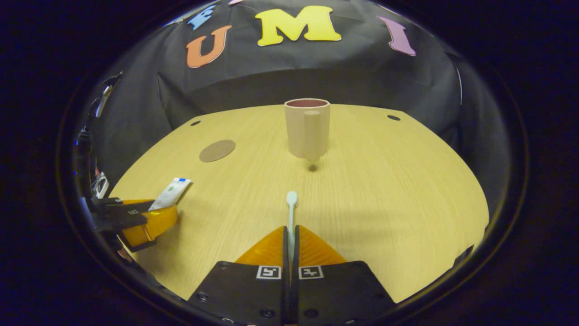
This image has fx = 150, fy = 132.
Question: what is distance of the toothpaste at pixel column 171, row 194 to the camera
(Unit: cm)
Answer: 21.1

Question: I'd like the distance from the camera to the coaster at pixel column 217, row 151. (Unit: cm)
Answer: 32.4

Question: Which object has the greater depth, the toothbrush at pixel column 291, row 213 or the point at column 360, row 169?
Answer: point at column 360, row 169

